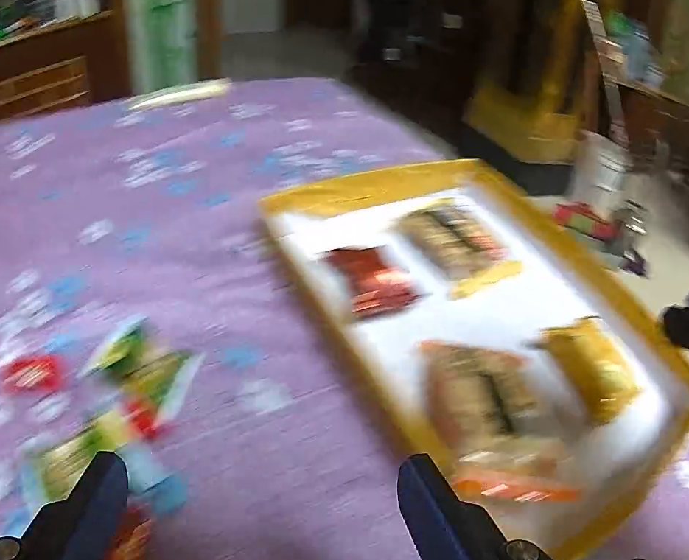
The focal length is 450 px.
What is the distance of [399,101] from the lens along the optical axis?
282.8cm

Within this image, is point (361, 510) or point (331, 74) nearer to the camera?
point (361, 510)

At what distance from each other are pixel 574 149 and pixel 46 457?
100.26 inches

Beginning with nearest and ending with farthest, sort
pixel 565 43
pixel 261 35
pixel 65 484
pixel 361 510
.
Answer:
pixel 65 484, pixel 361 510, pixel 565 43, pixel 261 35

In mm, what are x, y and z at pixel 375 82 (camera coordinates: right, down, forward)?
(267, -1422, 3045)

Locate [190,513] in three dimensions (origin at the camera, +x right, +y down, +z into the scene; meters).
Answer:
(-0.076, 0.119, 0.199)

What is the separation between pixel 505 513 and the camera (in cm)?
22.1

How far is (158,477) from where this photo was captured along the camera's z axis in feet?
0.688

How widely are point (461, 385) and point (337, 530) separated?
0.103 m

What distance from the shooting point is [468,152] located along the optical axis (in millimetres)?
2330

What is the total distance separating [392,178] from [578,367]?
228 millimetres

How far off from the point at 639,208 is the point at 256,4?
3988 mm

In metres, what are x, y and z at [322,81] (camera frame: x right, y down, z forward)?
(-0.025, -0.333, 0.709)

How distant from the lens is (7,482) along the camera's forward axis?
0.595ft

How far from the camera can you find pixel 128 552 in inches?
6.64

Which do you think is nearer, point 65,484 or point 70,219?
point 65,484

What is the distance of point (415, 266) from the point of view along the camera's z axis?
367mm

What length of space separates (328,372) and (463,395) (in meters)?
0.090

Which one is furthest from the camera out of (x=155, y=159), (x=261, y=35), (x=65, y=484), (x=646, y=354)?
(x=261, y=35)

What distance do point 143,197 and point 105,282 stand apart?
12.8 centimetres

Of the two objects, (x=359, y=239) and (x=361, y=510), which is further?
(x=359, y=239)

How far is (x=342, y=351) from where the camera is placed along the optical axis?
0.907 feet

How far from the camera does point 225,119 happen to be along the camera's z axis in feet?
1.798
